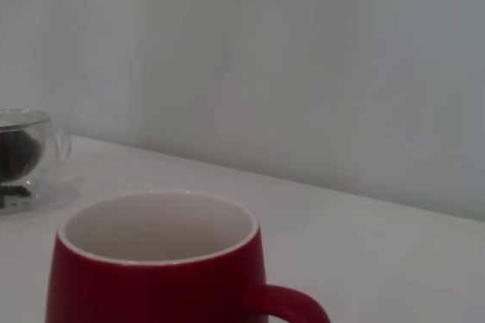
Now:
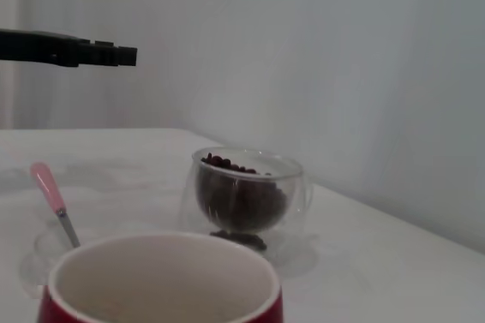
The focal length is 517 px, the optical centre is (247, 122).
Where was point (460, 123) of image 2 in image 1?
[192, 65]
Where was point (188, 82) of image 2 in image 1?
out of view
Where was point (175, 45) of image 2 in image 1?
out of view
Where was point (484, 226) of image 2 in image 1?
[221, 144]
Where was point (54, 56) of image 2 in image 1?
out of view
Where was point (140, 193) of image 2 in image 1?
out of view
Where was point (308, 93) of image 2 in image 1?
[67, 55]
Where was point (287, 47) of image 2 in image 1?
[39, 13]
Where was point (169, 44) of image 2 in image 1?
out of view
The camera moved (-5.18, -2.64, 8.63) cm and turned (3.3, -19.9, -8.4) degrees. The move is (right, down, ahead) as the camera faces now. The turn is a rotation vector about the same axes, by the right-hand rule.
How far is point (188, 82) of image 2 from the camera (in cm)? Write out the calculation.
In image 1: out of view, so can't triangulate
Depth ≈ 81.4 cm
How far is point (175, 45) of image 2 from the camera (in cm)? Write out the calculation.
In image 1: out of view, so can't triangulate
Depth ≈ 83.1 cm
